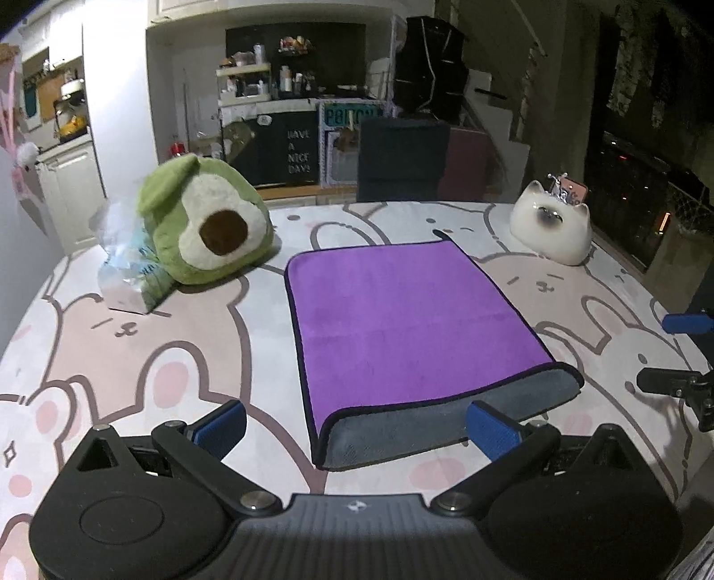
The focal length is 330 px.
So how far away from us is the surface at (544, 566) in this picture?
Looks like 0.036 m.

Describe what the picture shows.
A black gripper with blue finger pads reaches over a table with a cartoon-animal cover, where a purple cloth with black edging lies near an avocado plush and a white animal-shaped container.

At what distance from the camera does the point at (188, 357) appear?
About 0.338 m from the camera.

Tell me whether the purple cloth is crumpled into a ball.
No, it is spread out.

Compare the depth of the towel at (401, 321) and the surface at (559, 275); which is closer to the camera?
The towel at (401, 321) is in front.

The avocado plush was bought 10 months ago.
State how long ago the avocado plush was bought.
10 months ago

